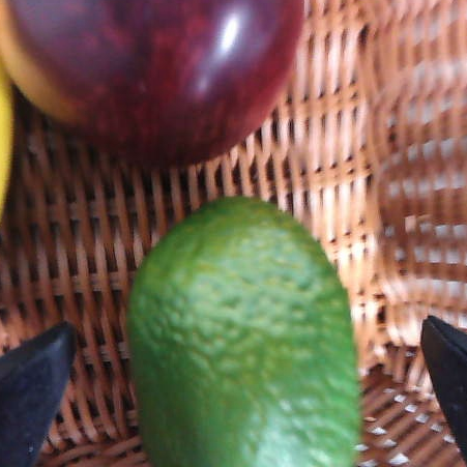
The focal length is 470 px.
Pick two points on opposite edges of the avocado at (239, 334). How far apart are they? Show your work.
Physical span ~ 5.3 cm
Edges: (128, 340), (353, 328)
Span in the image = sqrt((353 - 128)**2 + (340 - 328)**2) = 225 px
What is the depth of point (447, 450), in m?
0.136
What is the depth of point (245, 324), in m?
0.098
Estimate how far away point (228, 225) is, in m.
0.106
